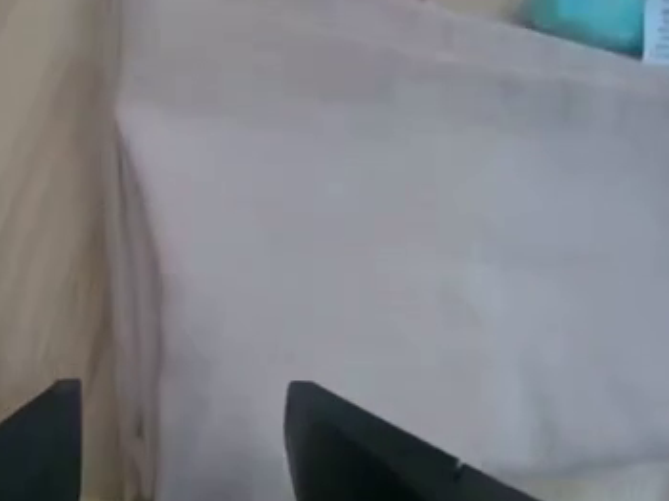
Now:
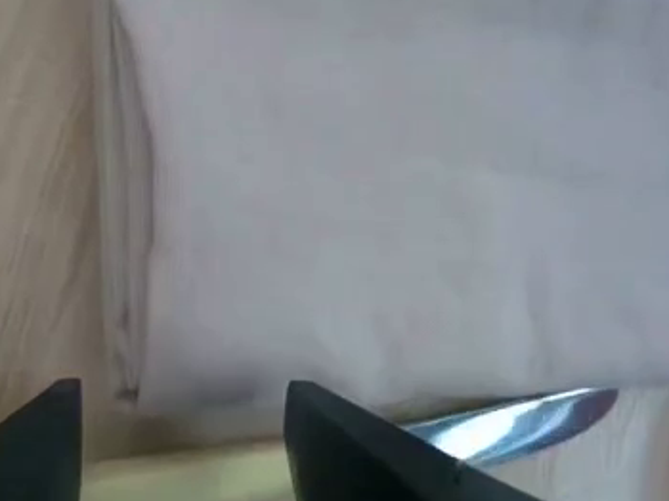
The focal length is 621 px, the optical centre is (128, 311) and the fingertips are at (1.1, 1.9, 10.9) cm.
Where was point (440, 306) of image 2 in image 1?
[440, 393]
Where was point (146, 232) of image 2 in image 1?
[155, 340]
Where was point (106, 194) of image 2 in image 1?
[118, 306]
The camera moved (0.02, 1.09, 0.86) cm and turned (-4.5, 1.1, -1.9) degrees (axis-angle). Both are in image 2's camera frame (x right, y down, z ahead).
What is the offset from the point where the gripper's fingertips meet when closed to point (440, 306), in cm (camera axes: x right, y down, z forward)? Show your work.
In image 1: (440, 393)
Lens distortion: small
Without the rotation = (440, 393) rotated by (4.5, -1.1, 1.9) degrees = (421, 353)
Parallax in y = 353 - 306 = 47 px
Pixels from centre = 353 - 311 = 42 px
Depth = (focal length · move down - pixels from centre · move ahead) / parallax = (621 · 1.09 - 42 · 0.86) / 47 = (676.89 - 36.12) / 47 = 640.77 / 47 = 13.6 cm
Right of the camera = (x - centre x) · depth / focal length = (440 - 128) · 13.6 / 621 = 6.8 cm
Down from the camera = (y - centre y) · depth / focal length = (306 - 311) · 13.6 / 621 = -0.1 cm
Offset = (right, down, depth) - fingertips = (6.8, -0.1, 13.6) - (1.1, 1.9, 10.9) = (5.7, -2.0, 2.7) cm
Between the fingers? no
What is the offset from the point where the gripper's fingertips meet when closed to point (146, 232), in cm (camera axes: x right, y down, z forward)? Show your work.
In image 1: (155, 340)
Lens distortion: small
Without the rotation = (155, 340) rotated by (4.5, -1.1, 1.9) degrees = (143, 292)
Parallax in y = 292 - 232 = 60 px
Pixels from centre = 292 - 311 = -19 px
Depth = (focal length · move down - pixels from centre · move ahead) / parallax = (621 · 1.09 - (-19) · 0.86) / 60 = (676.89 - (-16.34)) / 60 = 693.23 / 60 = 11.6 cm
Right of the camera = (x - centre x) · depth / focal length = (146 - 128) · 11.6 / 621 = 0.3 cm
Down from the camera = (y - centre y) · depth / focal length = (232 - 311) · 11.6 / 621 = -1.5 cm
Offset = (right, down, depth) - fingertips = (0.3, -1.5, 11.6) - (1.1, 1.9, 10.9) = (-0.8, -3.4, 0.7) cm
Between the fingers? no
